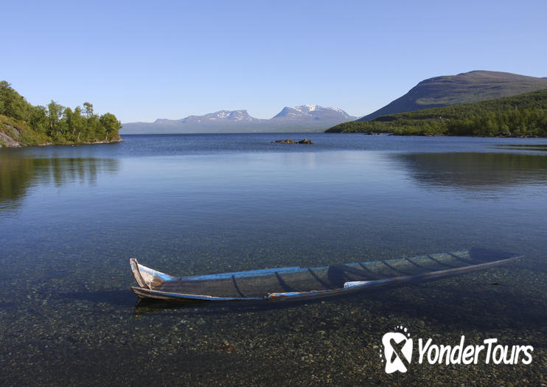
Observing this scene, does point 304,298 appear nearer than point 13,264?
Yes

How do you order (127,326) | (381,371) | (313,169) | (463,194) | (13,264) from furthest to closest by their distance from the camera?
(313,169) → (463,194) → (13,264) → (127,326) → (381,371)

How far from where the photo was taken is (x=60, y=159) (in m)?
76.8

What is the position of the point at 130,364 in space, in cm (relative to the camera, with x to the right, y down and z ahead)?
(-349, 418, 880)

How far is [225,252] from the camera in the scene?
16516mm

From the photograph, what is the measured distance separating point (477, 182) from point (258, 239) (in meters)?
30.2

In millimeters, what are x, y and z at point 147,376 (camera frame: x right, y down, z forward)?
(-2922, 4250, 8359)

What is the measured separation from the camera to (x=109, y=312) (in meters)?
11.3

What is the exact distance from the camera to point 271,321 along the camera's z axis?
1084cm

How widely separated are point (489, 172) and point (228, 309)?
46.9m

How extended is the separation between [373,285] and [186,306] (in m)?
6.41

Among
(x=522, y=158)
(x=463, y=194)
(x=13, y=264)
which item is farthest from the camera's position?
(x=522, y=158)

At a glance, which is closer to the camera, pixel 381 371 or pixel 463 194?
pixel 381 371

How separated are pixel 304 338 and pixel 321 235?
9.53 meters

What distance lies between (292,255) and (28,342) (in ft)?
32.4

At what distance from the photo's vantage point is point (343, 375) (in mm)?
8398

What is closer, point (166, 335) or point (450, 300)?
point (166, 335)

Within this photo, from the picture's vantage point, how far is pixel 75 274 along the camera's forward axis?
14172 mm

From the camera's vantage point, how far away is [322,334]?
10070mm

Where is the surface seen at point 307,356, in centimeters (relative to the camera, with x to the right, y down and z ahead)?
(86, 411, 907)

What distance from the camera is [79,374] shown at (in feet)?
27.5

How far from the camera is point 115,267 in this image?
14867 mm

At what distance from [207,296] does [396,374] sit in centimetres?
580
